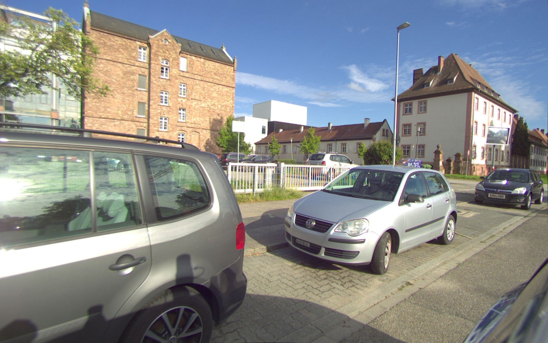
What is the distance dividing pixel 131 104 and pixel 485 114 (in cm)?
5140

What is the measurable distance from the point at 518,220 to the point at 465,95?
38.6m

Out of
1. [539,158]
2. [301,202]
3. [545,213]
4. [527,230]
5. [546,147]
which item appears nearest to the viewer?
[301,202]

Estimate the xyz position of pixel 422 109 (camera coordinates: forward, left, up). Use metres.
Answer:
(44.65, -23.97, 8.91)

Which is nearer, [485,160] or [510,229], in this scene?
[510,229]

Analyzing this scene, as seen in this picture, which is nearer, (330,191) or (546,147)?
(330,191)

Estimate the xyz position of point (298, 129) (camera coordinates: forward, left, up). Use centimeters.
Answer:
(7005, -709, 913)

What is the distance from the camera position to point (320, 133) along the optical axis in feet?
205

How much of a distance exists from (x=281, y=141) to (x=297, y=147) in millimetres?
5521

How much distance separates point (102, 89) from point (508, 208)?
13.5 m

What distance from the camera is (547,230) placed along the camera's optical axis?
271 inches

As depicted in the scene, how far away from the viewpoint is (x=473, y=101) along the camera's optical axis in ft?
126

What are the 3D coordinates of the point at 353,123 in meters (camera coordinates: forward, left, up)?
(57.60, -16.90, 8.76)

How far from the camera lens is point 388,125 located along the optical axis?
52.0 meters

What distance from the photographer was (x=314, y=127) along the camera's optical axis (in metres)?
65.8

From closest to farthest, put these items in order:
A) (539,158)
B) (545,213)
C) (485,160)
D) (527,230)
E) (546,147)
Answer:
(527,230), (545,213), (485,160), (539,158), (546,147)

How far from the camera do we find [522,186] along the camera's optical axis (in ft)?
34.6

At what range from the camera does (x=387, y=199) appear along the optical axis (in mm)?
4138

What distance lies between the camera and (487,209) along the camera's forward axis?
952cm

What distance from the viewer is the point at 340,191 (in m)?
4.78

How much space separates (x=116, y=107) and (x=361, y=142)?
4066 centimetres

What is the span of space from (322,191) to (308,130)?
170 feet

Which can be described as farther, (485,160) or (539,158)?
(539,158)
